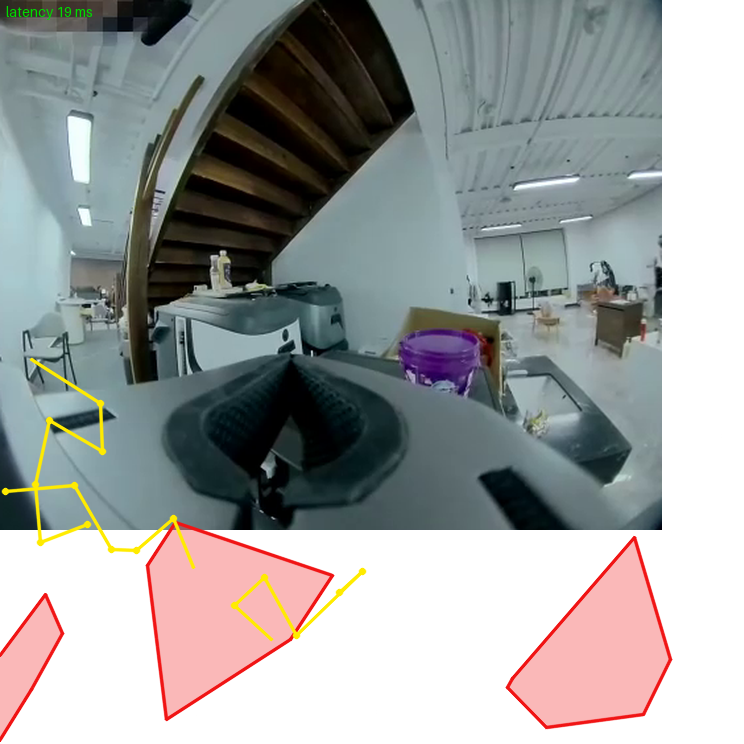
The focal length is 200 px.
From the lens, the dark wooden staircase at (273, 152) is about 119 centimetres away.
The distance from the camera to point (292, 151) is 135 centimetres.
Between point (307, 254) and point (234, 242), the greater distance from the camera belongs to point (307, 254).
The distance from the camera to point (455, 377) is 34 centimetres.
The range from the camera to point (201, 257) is 160 centimetres.
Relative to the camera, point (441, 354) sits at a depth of 35 centimetres.
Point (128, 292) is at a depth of 105 centimetres.
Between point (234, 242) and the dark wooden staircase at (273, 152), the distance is 91 centimetres.
